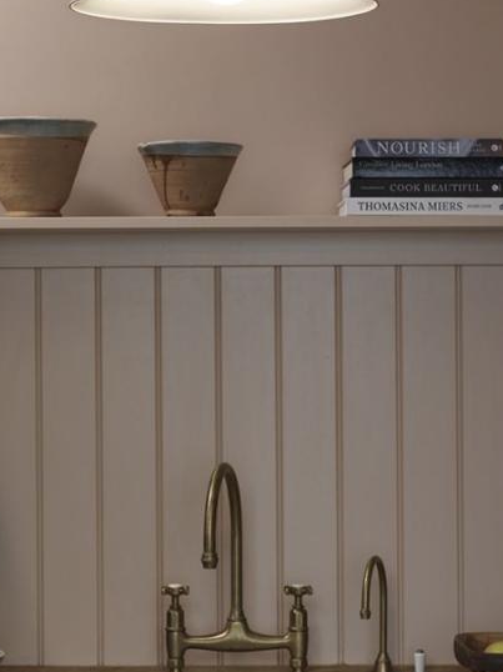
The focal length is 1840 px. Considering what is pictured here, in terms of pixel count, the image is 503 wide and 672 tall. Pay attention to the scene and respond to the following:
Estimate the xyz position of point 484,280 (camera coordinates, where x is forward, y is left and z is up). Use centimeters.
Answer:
(325, -41, 10)

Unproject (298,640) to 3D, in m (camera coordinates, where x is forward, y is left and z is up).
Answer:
(3.12, -0.08, -0.51)

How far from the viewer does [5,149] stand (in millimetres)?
3040

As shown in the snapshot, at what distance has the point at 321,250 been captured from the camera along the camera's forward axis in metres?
3.23

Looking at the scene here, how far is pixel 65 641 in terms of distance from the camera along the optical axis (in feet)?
10.5

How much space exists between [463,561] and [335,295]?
0.51 m

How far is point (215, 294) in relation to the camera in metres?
3.22

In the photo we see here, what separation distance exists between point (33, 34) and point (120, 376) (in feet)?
2.04

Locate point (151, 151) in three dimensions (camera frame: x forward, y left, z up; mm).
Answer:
(3055, 166, 306)

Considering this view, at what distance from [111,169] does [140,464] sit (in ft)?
1.71

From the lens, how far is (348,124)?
3.25 metres

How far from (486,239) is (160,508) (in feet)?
2.41

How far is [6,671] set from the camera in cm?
318

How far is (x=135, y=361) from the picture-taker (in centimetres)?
322

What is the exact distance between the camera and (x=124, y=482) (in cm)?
321

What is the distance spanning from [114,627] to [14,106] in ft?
3.06

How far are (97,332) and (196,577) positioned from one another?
0.46 m

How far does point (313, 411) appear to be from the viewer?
3236 mm
